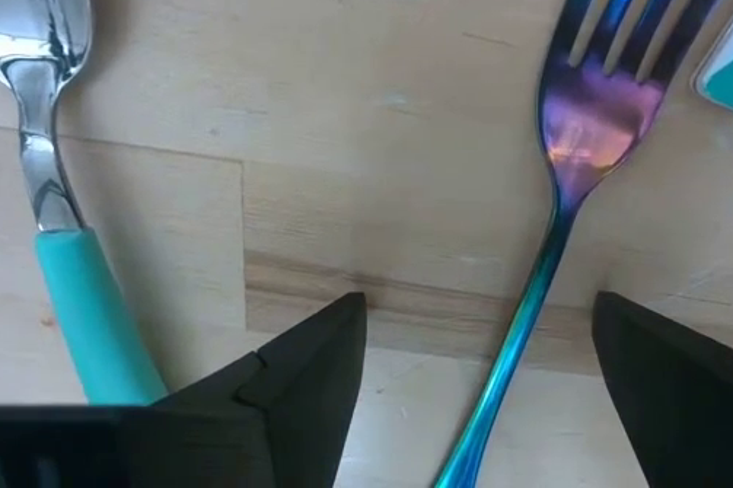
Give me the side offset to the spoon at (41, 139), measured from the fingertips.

For the fingers to line up with the spoon at (41, 139), the hand should shift 0.09 m left.

